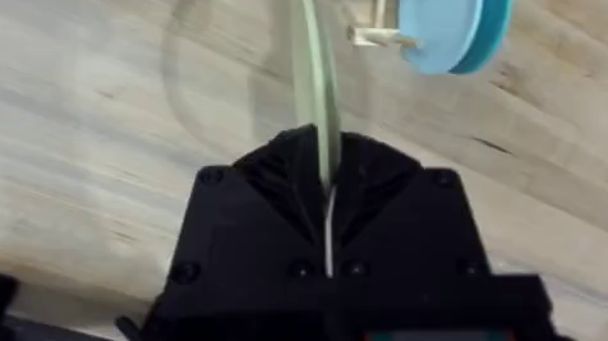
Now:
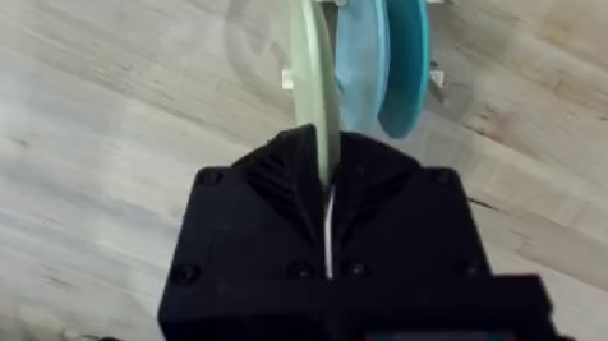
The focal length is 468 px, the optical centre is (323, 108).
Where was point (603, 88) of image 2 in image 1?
[589, 51]
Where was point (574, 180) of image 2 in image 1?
[567, 127]
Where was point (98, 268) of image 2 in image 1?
[166, 220]
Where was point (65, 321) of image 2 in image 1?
[124, 277]
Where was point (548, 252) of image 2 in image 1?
[547, 189]
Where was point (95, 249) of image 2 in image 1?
[165, 201]
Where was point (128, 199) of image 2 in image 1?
[203, 150]
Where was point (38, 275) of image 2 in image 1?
[105, 230]
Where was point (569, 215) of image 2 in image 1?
[562, 156]
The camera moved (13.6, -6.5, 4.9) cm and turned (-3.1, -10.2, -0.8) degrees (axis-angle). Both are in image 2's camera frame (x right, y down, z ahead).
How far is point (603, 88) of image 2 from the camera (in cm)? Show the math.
Same point in image 1: (589, 51)
Lens distortion: small
Without the rotation = (589, 51) rotated by (3.1, 10.2, 0.8) degrees = (717, 21)
Disparity in x = 717 - 603 = 114 px
Pixels from centre = 717 - 323 = 394 px
Depth = (focal length × move right - pixels from centre × move ahead) / disparity = (468 × 13.6 - 394 × 4.9) / 114 = (6364.8 - 1930.6) / 114 = 4434.2 / 114 = 38.9 cm
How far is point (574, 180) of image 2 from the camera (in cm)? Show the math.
Same point in image 1: (567, 127)
Lens distortion: small
Without the rotation = (567, 127) rotated by (3.1, 10.2, 0.8) degrees = (685, 107)
Disparity in x = 685 - 574 = 111 px
Pixels from centre = 685 - 323 = 362 px
Depth = (focal length × move right - pixels from centre × move ahead) / disparity = (468 × 13.6 - 362 × 4.9) / 111 = (6364.8 - 1773.8) / 111 = 4591 / 111 = 41.4 cm
